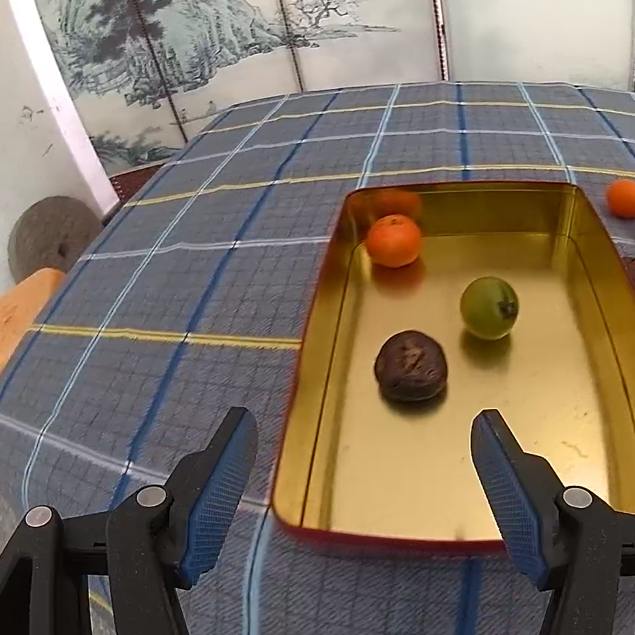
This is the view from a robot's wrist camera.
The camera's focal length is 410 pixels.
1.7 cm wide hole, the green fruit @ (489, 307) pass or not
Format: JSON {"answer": false}
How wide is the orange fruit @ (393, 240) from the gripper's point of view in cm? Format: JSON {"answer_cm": 4}
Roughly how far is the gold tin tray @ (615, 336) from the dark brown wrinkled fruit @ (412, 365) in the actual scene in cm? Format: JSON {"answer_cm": 13}
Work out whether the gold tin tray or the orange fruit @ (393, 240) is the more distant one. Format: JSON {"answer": "orange fruit"}
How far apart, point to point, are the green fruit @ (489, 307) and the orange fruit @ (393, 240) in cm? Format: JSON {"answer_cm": 9}
